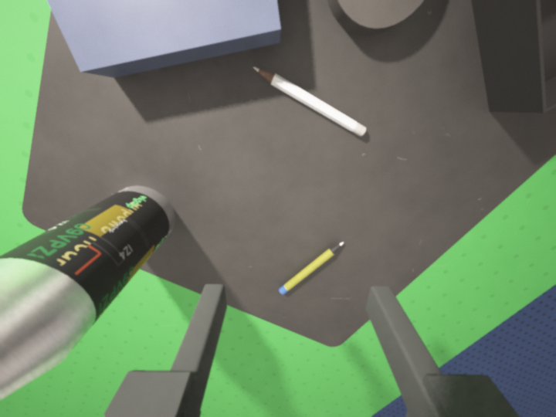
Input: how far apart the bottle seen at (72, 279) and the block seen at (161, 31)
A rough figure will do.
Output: 16 centimeters
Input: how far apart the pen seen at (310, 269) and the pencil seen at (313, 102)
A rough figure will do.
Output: 17 centimeters
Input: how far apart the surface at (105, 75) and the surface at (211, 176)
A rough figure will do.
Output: 11 centimeters
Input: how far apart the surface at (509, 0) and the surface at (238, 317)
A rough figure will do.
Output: 38 centimeters
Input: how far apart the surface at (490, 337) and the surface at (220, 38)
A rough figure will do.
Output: 223 centimeters
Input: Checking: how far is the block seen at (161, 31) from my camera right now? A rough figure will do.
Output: 14 centimeters
